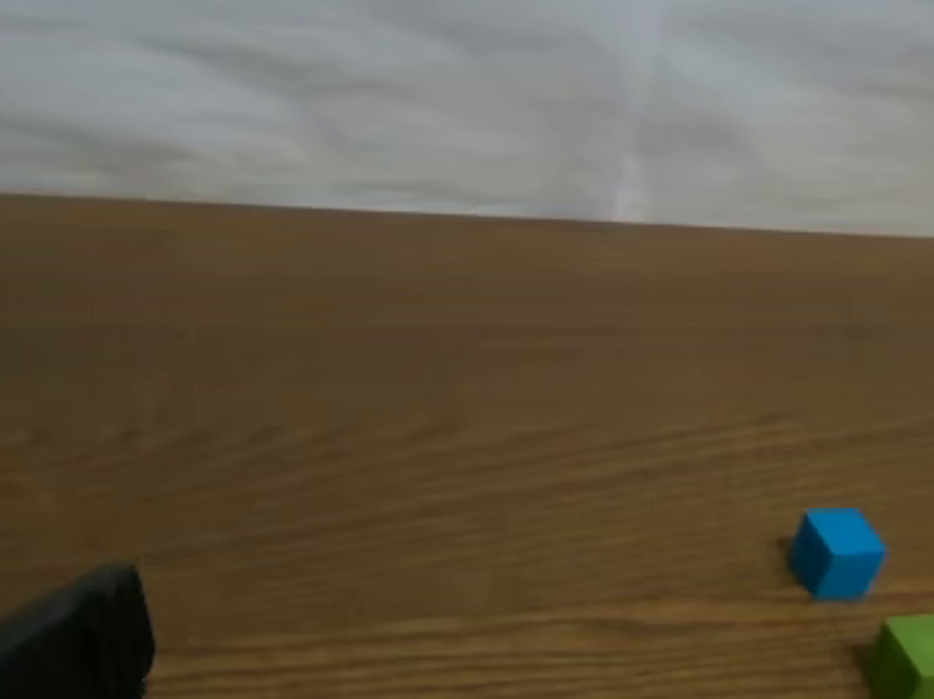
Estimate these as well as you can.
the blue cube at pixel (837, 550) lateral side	right
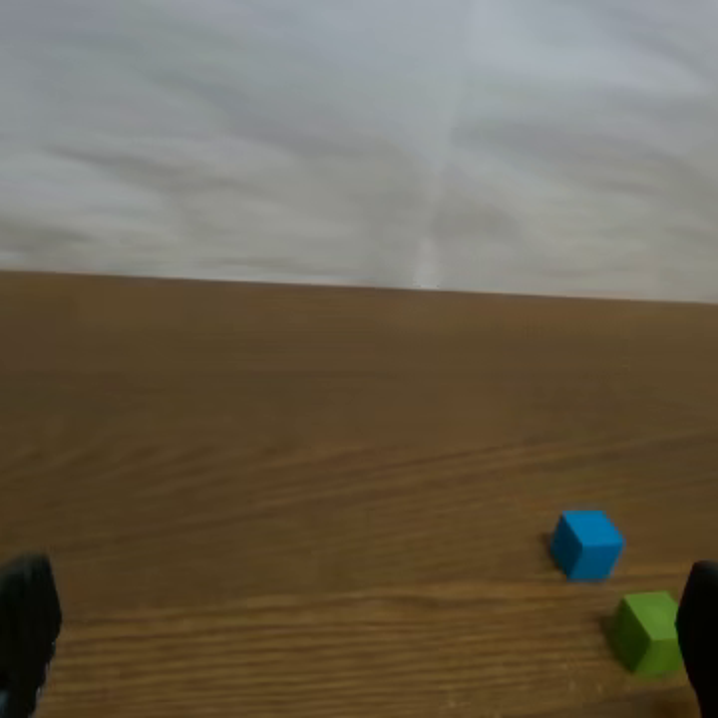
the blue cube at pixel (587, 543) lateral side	right
